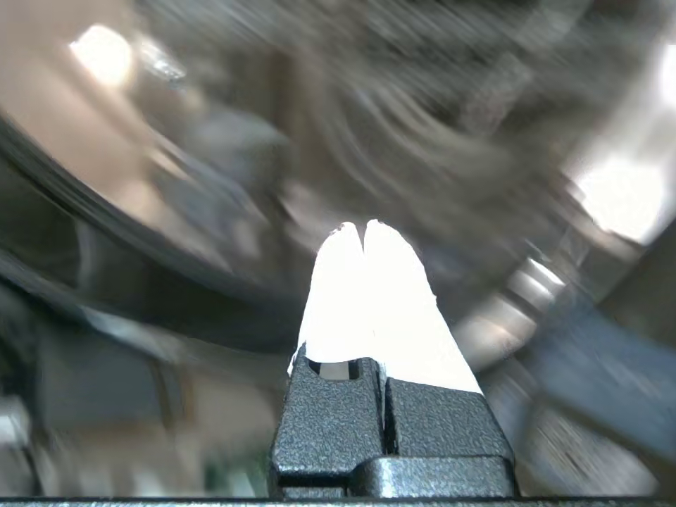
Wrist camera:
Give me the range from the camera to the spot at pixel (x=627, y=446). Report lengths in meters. 0.414 meters
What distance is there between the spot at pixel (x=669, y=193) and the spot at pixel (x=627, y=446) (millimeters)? 230 millimeters
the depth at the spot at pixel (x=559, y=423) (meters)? 0.456 meters
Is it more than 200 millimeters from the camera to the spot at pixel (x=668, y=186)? Yes
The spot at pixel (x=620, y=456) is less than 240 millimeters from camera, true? No
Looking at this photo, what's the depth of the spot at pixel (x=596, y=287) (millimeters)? 396 millimeters
